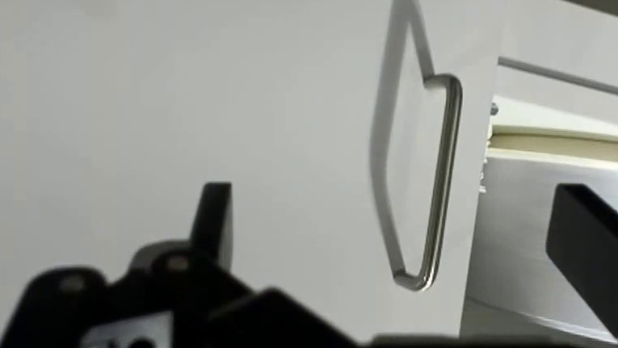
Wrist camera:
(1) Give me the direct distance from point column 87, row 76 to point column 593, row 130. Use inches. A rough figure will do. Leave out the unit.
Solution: 13
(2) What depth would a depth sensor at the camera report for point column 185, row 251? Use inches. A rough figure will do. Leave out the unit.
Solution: 5
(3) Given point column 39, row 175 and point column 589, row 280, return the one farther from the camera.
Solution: point column 39, row 175
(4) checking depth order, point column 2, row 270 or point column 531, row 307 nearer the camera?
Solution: point column 2, row 270
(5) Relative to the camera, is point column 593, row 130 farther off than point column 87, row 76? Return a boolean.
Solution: true
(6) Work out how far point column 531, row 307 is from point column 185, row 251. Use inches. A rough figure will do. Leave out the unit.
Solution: 16
